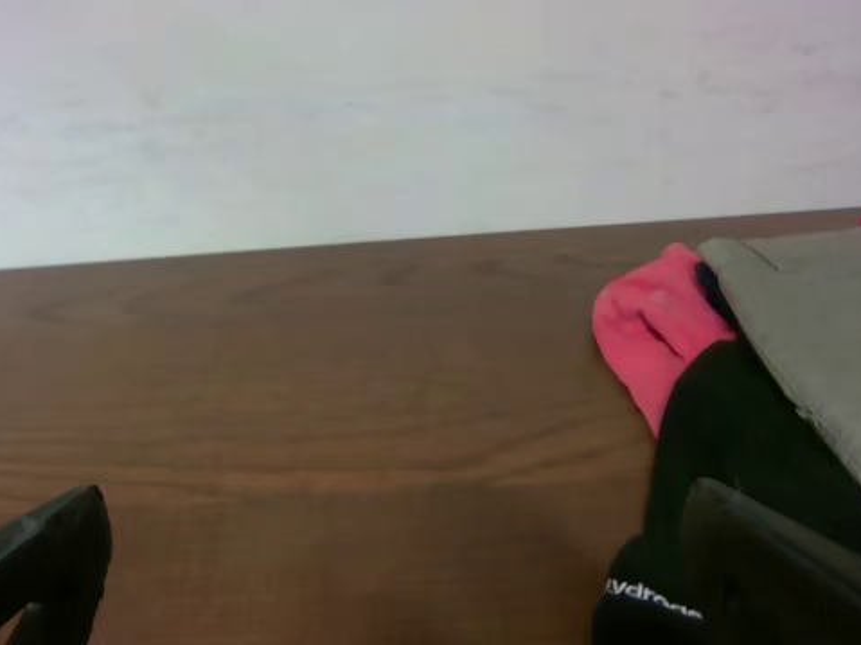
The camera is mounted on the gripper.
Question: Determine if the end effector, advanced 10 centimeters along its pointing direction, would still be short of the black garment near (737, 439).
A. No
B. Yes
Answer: B. Yes

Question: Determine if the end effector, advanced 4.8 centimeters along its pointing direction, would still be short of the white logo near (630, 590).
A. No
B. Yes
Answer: B. Yes

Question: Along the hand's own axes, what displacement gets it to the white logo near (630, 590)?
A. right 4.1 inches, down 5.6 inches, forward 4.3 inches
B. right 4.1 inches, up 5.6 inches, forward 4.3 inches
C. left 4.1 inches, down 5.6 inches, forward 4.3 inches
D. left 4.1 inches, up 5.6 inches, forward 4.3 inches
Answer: A. right 4.1 inches, down 5.6 inches, forward 4.3 inches

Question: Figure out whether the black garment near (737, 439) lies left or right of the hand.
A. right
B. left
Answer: A. right

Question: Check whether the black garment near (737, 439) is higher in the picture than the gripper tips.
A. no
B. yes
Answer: B. yes

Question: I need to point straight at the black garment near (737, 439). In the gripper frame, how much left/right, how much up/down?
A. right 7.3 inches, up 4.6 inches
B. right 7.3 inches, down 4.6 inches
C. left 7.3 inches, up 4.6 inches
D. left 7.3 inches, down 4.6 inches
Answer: B. right 7.3 inches, down 4.6 inches

